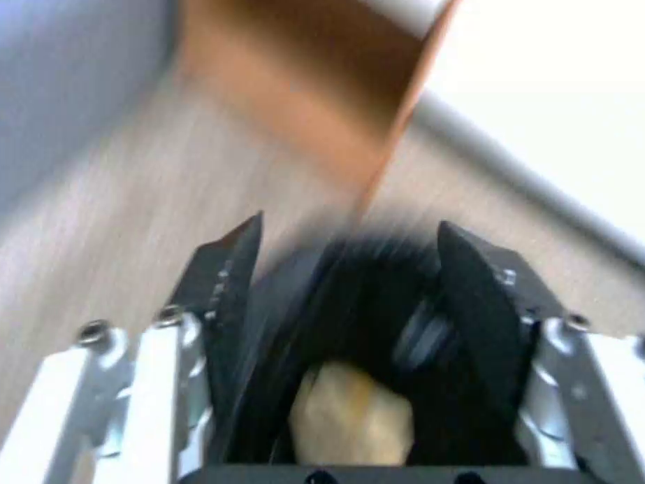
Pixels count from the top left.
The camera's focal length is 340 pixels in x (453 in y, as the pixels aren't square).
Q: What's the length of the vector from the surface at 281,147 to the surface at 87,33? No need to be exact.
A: 12 inches
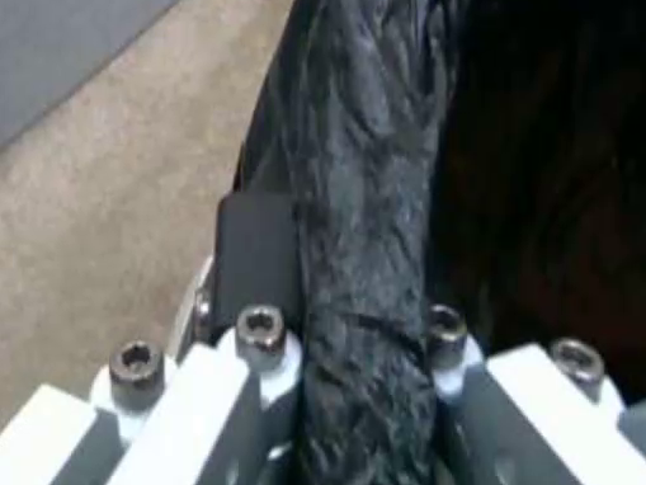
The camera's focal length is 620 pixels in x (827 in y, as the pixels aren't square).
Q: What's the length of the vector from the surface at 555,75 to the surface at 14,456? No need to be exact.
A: 7 inches
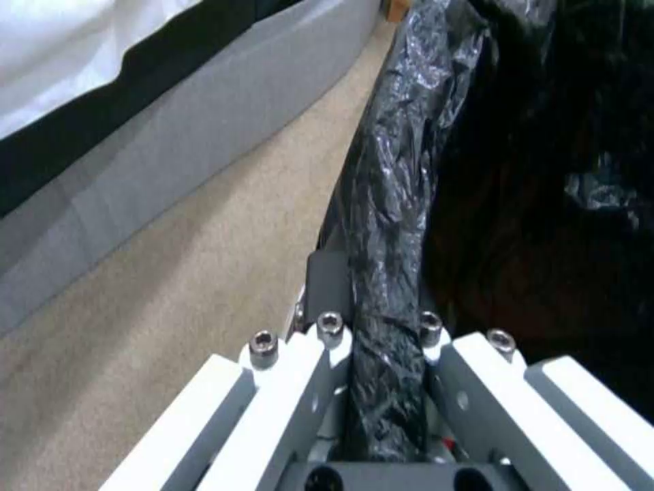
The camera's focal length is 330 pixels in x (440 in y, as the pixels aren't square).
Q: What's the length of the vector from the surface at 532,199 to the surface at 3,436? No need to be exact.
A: 23 inches
